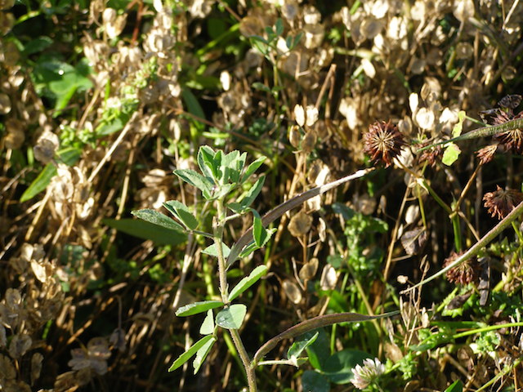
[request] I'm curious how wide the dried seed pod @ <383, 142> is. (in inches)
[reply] 0.5 inches
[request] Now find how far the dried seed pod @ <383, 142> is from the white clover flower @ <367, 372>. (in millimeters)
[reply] 74 millimeters
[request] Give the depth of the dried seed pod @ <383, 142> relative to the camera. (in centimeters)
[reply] 29.9 centimeters
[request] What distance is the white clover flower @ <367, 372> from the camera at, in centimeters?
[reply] 31.1 centimeters
